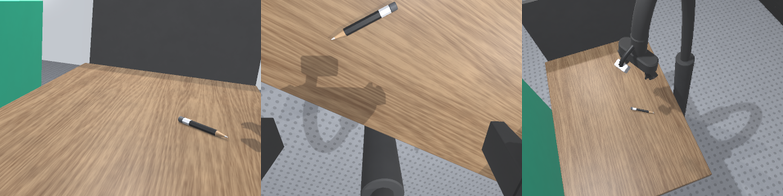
What's the distance between point column 381, row 102 and the pencil at column 367, row 20? approximately 5.2 inches
Can you see whether the pencil at column 367, row 20 or point column 326, row 172 is farther from the camera? point column 326, row 172
Which is nearer to the camera, would you say: point column 444, row 136 or point column 308, row 65? point column 308, row 65
For this image, determine the depth of point column 403, row 55. approximately 12.6 inches
How far is point column 326, row 172 from point column 480, row 125? approximately 58.2 inches
Is point column 381, row 102 nearer than 7 inches to the camera or not? no
If I'm looking through this camera, how far away is point column 513, row 115? approximately 15.2 inches
depth of point column 480, row 125 approximately 15.3 inches
